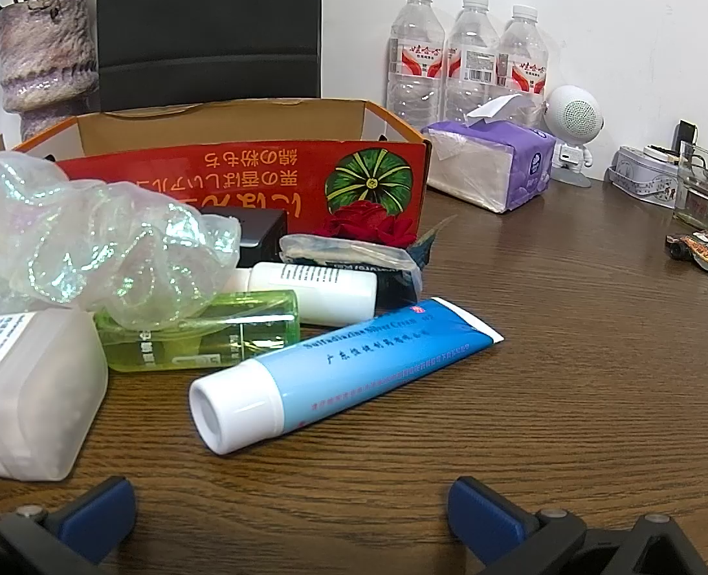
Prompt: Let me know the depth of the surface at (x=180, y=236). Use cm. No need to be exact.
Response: 17 cm

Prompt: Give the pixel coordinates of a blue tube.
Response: (x=345, y=366)

